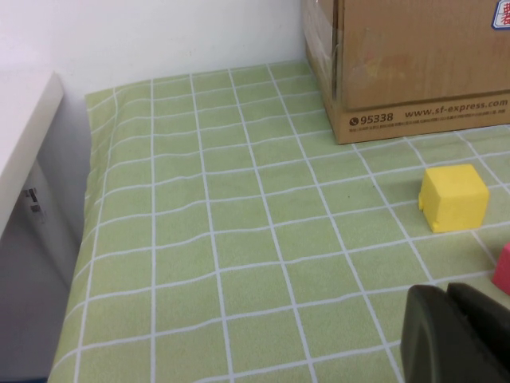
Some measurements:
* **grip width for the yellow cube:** 5 centimetres
